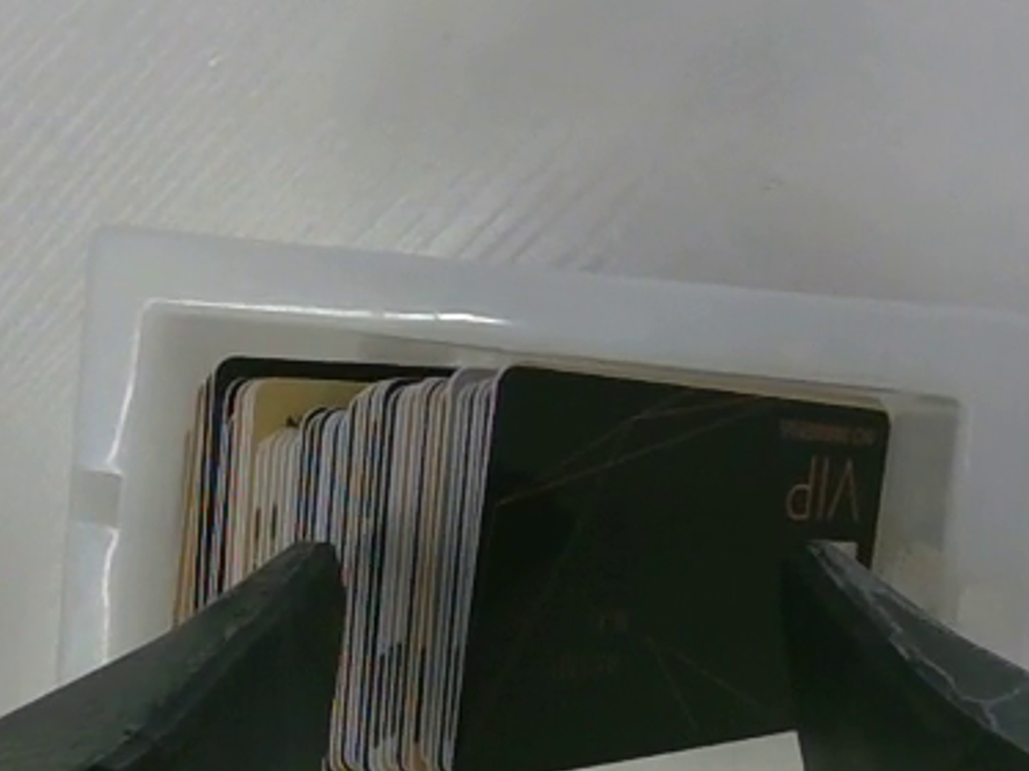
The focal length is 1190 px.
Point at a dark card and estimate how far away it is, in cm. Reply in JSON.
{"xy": [658, 480], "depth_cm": 15.1}
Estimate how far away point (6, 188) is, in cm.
23.8
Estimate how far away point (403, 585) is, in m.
0.146
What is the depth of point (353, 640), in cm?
15.0
